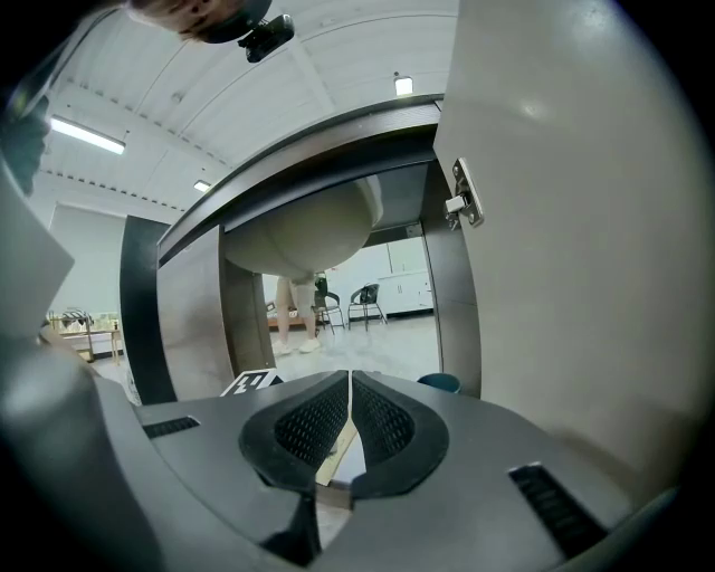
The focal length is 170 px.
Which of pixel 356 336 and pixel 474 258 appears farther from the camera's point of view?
pixel 356 336

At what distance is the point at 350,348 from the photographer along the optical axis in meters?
1.661

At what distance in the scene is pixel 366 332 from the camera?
2261 millimetres

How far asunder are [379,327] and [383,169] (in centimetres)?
236.9

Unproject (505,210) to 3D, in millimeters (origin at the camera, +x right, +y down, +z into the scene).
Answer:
(96, -49, 82)

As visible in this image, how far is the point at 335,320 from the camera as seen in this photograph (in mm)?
3182

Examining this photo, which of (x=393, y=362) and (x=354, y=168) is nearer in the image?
(x=354, y=168)

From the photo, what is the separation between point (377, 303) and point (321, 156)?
2581 millimetres

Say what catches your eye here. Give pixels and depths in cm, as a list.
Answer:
- dark round container [441,380]: 26.7 cm

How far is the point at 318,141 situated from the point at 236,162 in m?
3.148

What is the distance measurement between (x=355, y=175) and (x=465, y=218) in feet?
0.449

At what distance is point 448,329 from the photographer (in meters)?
0.361

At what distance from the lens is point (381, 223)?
532 millimetres

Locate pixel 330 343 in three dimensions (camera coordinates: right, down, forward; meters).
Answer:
(-0.312, 0.670, 1.947)

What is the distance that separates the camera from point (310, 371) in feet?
3.922

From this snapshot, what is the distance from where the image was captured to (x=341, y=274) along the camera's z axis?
3.289 meters

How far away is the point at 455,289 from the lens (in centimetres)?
26.6

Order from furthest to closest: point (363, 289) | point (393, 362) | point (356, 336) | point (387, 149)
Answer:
point (363, 289), point (356, 336), point (393, 362), point (387, 149)
